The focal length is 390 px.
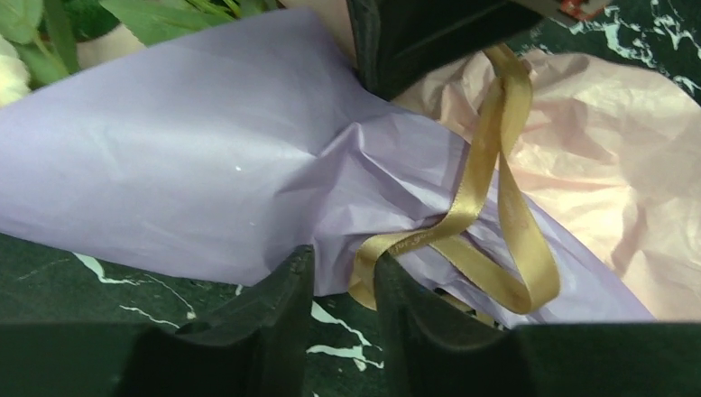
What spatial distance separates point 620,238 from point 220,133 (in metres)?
0.149

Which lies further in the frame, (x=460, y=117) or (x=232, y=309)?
(x=460, y=117)

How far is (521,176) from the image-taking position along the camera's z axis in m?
0.155

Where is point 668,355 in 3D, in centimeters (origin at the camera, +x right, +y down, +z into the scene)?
(2.6, 1.3, 3.2)

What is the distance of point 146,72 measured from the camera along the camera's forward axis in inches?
4.88

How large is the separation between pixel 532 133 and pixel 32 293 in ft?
0.753

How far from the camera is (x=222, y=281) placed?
144 millimetres

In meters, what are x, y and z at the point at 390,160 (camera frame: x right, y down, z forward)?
(0.014, -0.013, 0.135)

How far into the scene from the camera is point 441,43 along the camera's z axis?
14.8 cm

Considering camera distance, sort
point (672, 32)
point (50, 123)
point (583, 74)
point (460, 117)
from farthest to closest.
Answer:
1. point (672, 32)
2. point (460, 117)
3. point (583, 74)
4. point (50, 123)

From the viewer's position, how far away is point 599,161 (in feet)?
0.482

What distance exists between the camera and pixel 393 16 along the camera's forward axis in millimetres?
127

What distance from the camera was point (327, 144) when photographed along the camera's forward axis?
0.416 feet

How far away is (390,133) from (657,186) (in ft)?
0.322

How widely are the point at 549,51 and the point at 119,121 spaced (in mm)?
204

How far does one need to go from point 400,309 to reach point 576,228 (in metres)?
0.100

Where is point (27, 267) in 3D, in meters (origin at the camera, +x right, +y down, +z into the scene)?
(-0.148, 0.032, 0.174)

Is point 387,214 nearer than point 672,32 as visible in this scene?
Yes

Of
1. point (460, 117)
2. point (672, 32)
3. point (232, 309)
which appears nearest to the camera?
point (232, 309)

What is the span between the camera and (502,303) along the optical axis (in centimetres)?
13.1

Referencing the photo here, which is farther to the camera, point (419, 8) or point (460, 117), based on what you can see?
point (460, 117)

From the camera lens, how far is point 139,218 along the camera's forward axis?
0.127 metres

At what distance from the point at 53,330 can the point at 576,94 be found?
0.522 feet
